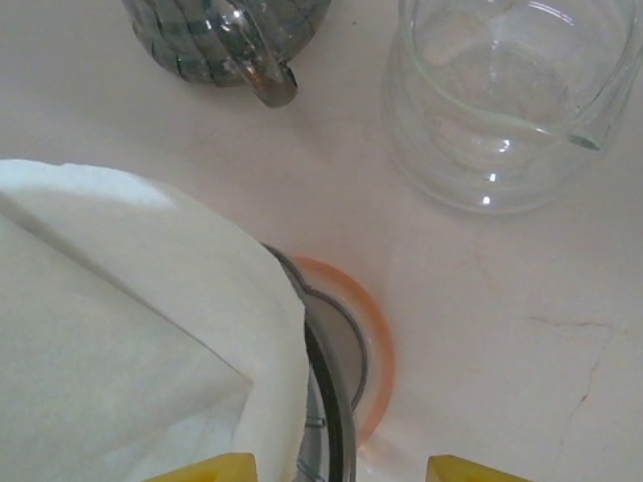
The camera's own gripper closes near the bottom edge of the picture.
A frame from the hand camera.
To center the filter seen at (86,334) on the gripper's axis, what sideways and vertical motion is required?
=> Left 5.7 cm, then up 1.3 cm
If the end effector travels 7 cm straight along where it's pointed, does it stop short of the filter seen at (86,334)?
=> Nope
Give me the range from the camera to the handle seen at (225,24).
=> 19.1 cm
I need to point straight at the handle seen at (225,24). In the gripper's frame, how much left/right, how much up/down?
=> Left 4.3 cm, then up 7.6 cm
